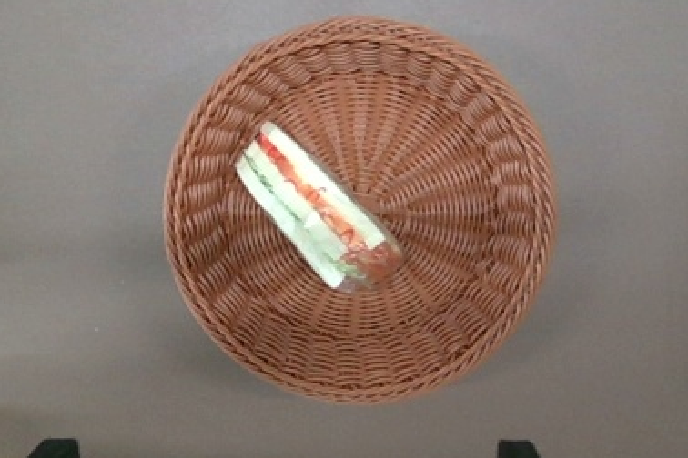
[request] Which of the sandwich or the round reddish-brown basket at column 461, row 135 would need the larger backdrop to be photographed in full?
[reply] the round reddish-brown basket
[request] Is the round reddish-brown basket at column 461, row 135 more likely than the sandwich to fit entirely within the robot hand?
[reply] no
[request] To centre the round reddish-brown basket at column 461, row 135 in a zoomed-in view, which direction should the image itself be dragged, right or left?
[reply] left
